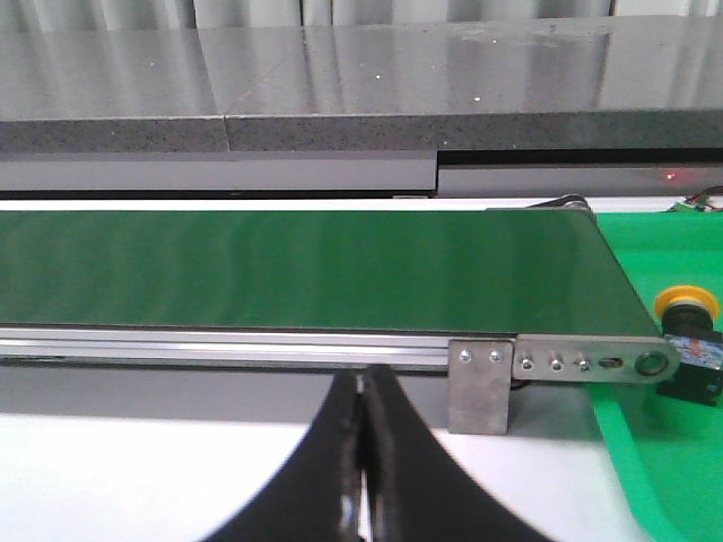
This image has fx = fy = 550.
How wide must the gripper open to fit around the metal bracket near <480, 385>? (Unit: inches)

1.3 in

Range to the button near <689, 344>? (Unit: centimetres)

34.2 cm

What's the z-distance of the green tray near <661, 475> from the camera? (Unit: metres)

0.298 m

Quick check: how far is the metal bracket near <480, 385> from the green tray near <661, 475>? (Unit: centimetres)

10.4 cm

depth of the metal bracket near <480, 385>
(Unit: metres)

0.311 m

